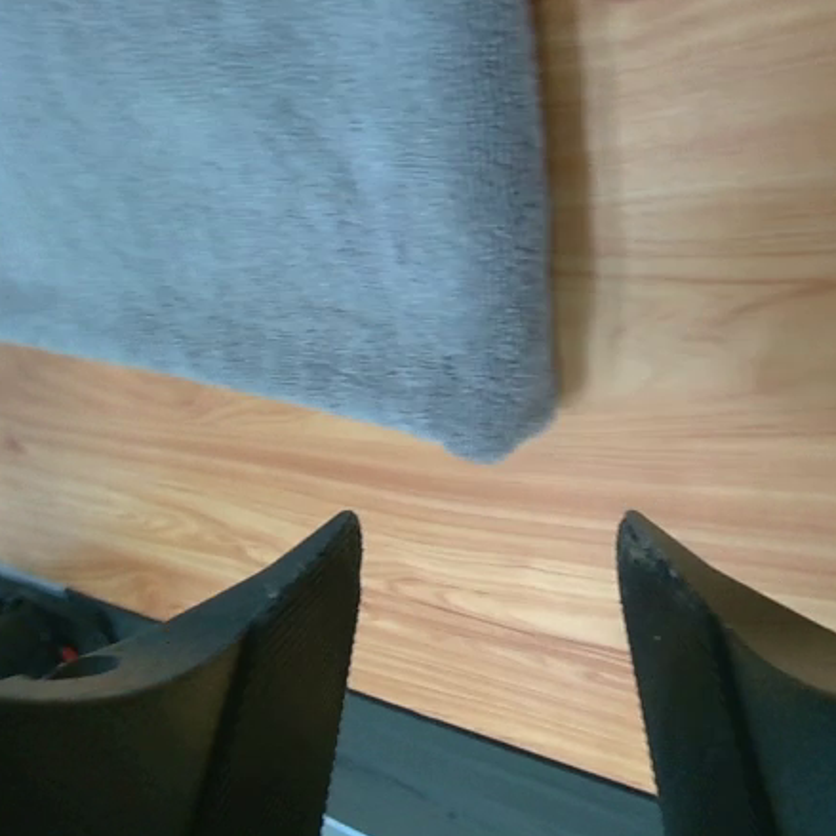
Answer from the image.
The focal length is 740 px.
- Where does the large plain grey terry towel at (x=265, y=183) sit, left or right, with respect to the gripper?
- My answer: left.
